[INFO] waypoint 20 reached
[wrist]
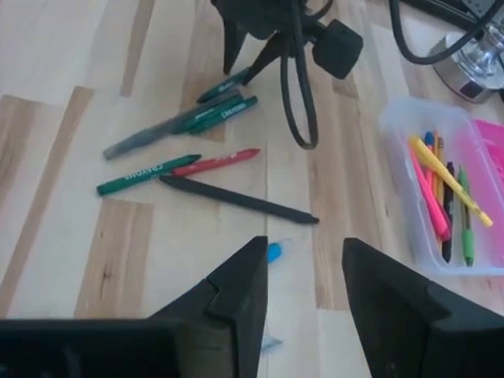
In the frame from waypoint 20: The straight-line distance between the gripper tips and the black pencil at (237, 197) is 7.6 inches.
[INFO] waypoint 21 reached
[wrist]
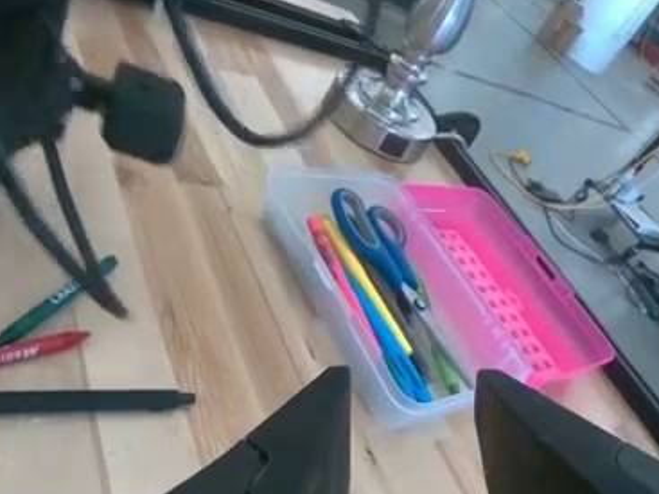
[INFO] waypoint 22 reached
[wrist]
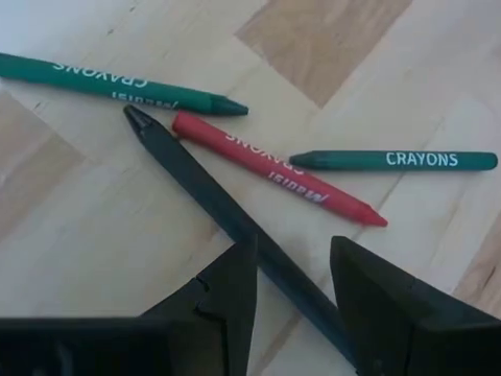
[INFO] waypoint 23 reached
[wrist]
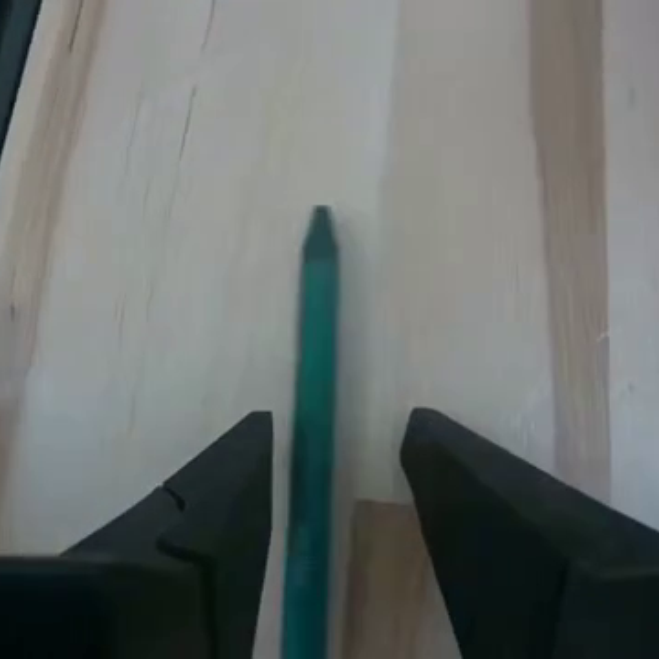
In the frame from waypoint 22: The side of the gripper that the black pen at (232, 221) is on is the left.
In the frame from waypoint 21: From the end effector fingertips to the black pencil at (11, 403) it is 8.9 inches.
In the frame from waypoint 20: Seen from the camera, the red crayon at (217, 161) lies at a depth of 12.0 inches.
